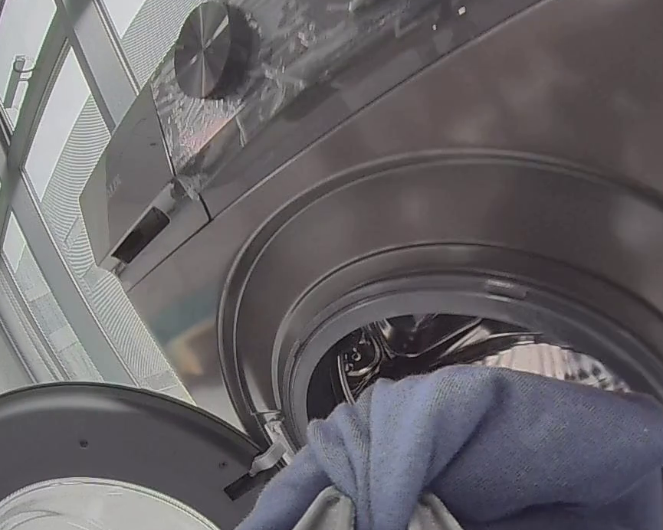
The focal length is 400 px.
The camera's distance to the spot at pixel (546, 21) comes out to 13.0 cm.
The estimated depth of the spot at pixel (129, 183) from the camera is 31.4 cm.
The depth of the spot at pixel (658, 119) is 12.1 cm.
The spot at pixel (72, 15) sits 128.0 cm from the camera.
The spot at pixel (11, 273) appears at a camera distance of 311.3 cm.
